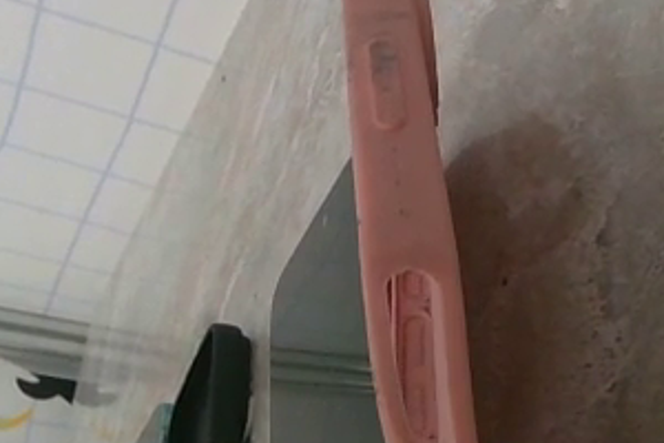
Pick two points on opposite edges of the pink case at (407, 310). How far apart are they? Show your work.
True size ≈ 1.0 cm
Edge pixels: (366, 316), (463, 304)
Apparent size = √((463 − 366)² + (316 − 304)²) = 98 px
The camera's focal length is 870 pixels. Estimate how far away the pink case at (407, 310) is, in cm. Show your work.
Distance from the camera = focal length × true size / apparent size = 870 × 1.0 / 98 = 8.9 cm
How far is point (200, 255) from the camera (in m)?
0.418
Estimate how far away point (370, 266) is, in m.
0.093
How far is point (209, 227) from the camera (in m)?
0.420
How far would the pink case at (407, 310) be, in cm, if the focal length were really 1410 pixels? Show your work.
Distance from the camera = focal length × true size / apparent size = 1410 × 1.0 / 98 = 14.4 cm
